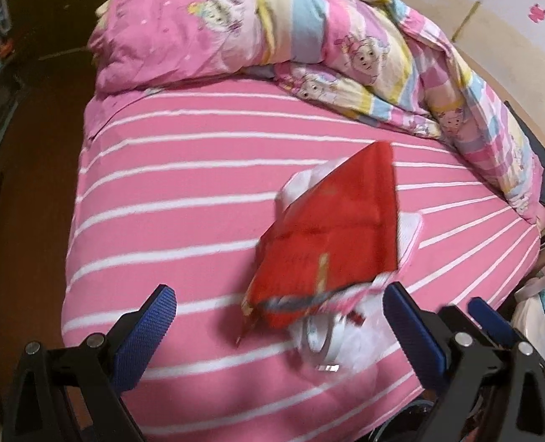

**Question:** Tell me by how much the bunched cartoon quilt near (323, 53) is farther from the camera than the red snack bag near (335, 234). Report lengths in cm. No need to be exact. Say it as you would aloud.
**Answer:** thirty-one centimetres

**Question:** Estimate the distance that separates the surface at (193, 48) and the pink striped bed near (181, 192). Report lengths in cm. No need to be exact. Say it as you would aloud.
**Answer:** thirty centimetres

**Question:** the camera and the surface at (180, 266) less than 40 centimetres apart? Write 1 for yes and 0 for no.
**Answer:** 1

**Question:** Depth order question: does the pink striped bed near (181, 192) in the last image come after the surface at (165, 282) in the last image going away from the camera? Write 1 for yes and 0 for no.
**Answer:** 1

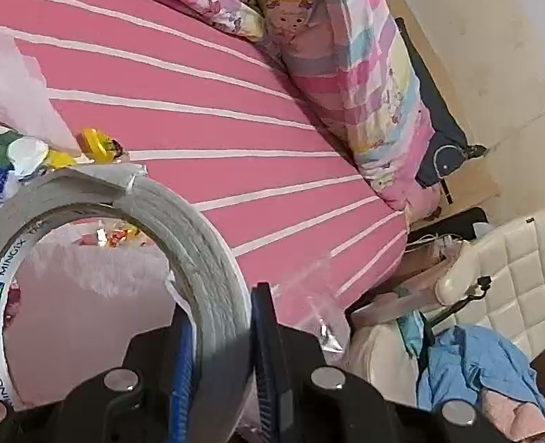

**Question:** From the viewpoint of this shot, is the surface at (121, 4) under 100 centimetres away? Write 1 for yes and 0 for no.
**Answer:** 1

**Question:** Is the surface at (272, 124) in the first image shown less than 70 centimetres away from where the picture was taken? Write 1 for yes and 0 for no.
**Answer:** 1

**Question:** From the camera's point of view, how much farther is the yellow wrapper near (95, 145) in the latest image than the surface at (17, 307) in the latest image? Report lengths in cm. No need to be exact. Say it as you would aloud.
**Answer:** twenty-two centimetres

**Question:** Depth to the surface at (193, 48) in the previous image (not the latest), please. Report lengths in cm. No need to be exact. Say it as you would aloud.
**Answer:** forty centimetres

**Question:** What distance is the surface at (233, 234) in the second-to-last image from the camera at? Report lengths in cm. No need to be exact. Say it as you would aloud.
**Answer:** thirty-two centimetres

